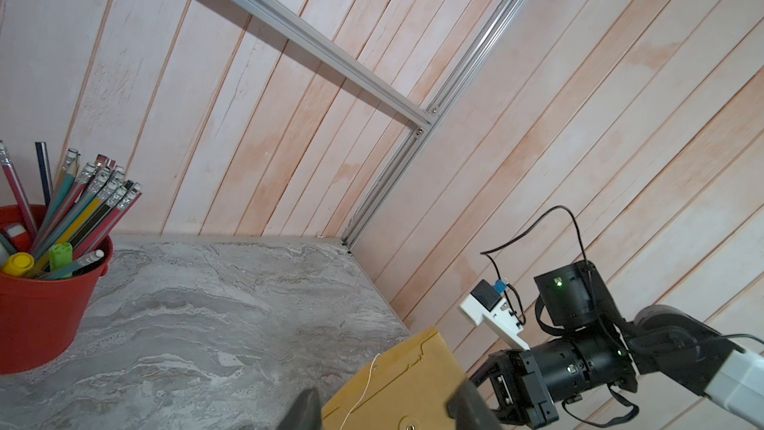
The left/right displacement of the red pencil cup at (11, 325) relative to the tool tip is 32 cm to the left.
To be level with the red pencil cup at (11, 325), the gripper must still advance 15 cm.
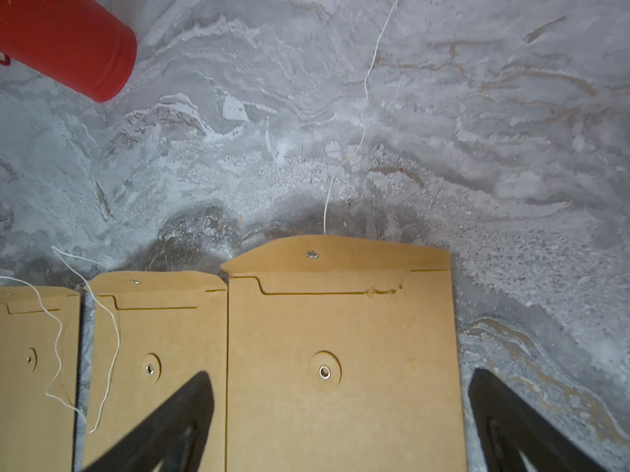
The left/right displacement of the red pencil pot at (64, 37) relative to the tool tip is 27 cm to the left.
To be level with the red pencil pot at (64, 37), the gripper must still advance 24 cm.
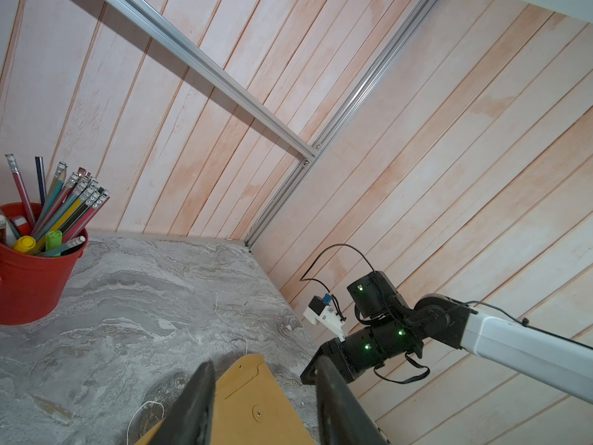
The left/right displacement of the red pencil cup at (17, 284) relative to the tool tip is 28 cm to the left.
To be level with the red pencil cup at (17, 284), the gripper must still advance 16 cm.
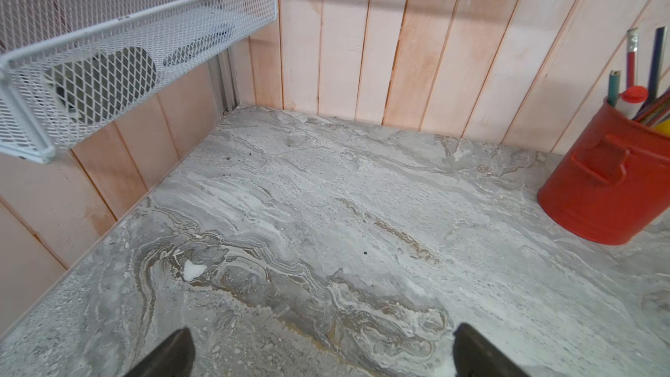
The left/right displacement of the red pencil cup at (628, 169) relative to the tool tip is 27 cm to the right.
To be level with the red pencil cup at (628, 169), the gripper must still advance 15 cm.
